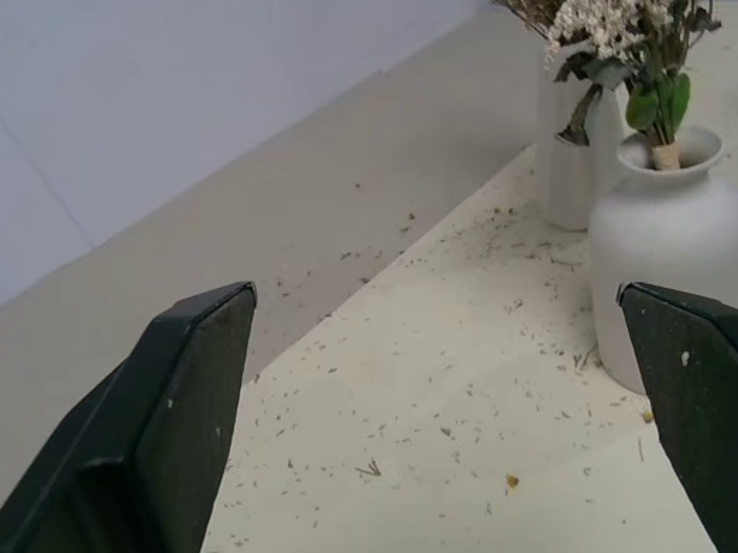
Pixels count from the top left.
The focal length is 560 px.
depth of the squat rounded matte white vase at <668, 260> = 24 centimeters
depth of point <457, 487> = 29 centimeters
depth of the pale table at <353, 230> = 53 centimeters
